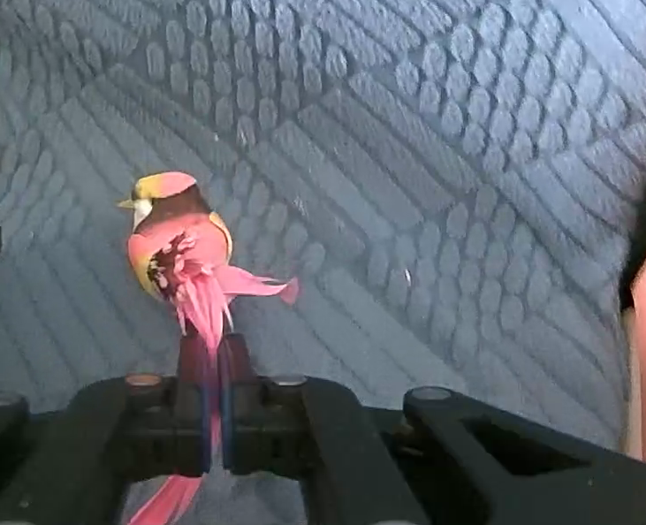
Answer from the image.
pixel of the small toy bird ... column 172, row 232
